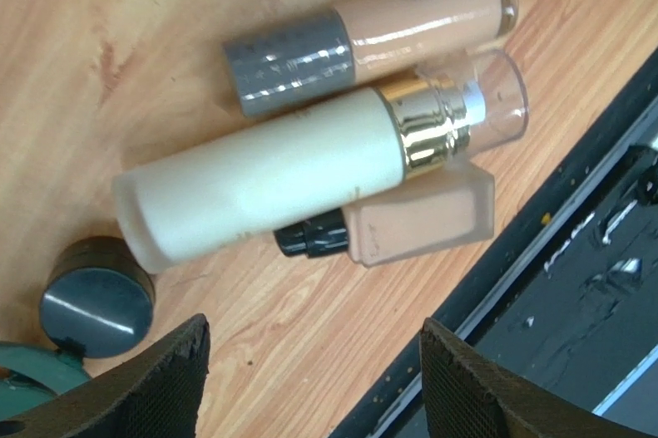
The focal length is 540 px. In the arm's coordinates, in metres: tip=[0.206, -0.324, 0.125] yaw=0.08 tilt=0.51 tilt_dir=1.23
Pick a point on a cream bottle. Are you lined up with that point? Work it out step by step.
Cream bottle: at (264, 187)
Going straight down, the gripper lands at: (272, 231)
Offset right in the image ≈ -0.002 m
Offset up in the image ≈ 0.019 m
Image right, in the arm's axes = (cos(yaw), sin(yaw)) = (cos(0.08), sin(0.08)) = (0.997, 0.080)
Image up, in the arm's axes = (-sin(yaw), cos(yaw)) = (-0.080, 0.997)
Move = offset right × image right + offset up × image up = -0.002 × (0.997, 0.080) + 0.019 × (-0.080, 0.997) = (-0.004, 0.019) m
Target = tip + move = (0.206, -0.324) + (-0.004, 0.019) = (0.202, -0.305) m
Length of the move = √((-0.004)² + 0.019²) = 0.019 m
Lined up (within 0.02 m)? 0.019 < 0.02, so yes
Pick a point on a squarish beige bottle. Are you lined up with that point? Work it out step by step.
Squarish beige bottle: at (427, 212)
Going straight down, the gripper lands at: (272, 231)
Offset right in the image ≈ 0.070 m
Offset up in the image ≈ 0.000 m
Image right, in the arm's axes = (cos(yaw), sin(yaw)) = (cos(0.08), sin(0.08)) = (0.997, 0.080)
Image up, in the arm's axes = (-sin(yaw), cos(yaw)) = (-0.080, 0.997)
Move = offset right × image right + offset up × image up = 0.070 × (0.997, 0.080) + 0.000 × (-0.080, 0.997) = (0.070, 0.006) m
Target = tip + move = (0.206, -0.324) + (0.070, 0.006) = (0.276, -0.318) m
Length of the move = √(0.070² + 0.006²) = 0.070 m
Lined up (within 0.02 m)? 0.070 ≥ 0.02, so no
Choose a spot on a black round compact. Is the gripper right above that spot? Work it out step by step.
Black round compact: at (97, 312)
Going straight down, the gripper lands at: (272, 231)
Offset right in the image ≈ -0.073 m
Offset up in the image ≈ -0.032 m
Image right, in the arm's axes = (cos(yaw), sin(yaw)) = (cos(0.08), sin(0.08)) = (0.997, 0.080)
Image up, in the arm's axes = (-sin(yaw), cos(yaw)) = (-0.080, 0.997)
Move = offset right × image right + offset up × image up = -0.073 × (0.997, 0.080) + (-0.032) × (-0.080, 0.997) = (-0.070, -0.038) m
Target = tip + move = (0.206, -0.324) + (-0.070, -0.038) = (0.136, -0.362) m
Length of the move = √((-0.070)² + (-0.038)²) = 0.080 m
Lined up (within 0.02 m)? 0.080 ≥ 0.02, so no
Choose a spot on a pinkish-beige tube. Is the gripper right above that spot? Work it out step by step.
Pinkish-beige tube: at (376, 34)
Going straight down, the gripper lands at: (272, 231)
Offset right in the image ≈ 0.042 m
Offset up in the image ≈ 0.074 m
Image right, in the arm's axes = (cos(yaw), sin(yaw)) = (cos(0.08), sin(0.08)) = (0.997, 0.080)
Image up, in the arm's axes = (-sin(yaw), cos(yaw)) = (-0.080, 0.997)
Move = offset right × image right + offset up × image up = 0.042 × (0.997, 0.080) + 0.074 × (-0.080, 0.997) = (0.036, 0.077) m
Target = tip + move = (0.206, -0.324) + (0.036, 0.077) = (0.242, -0.247) m
Length of the move = √(0.036² + 0.077²) = 0.085 m
Lined up (within 0.02 m)? 0.085 ≥ 0.02, so no
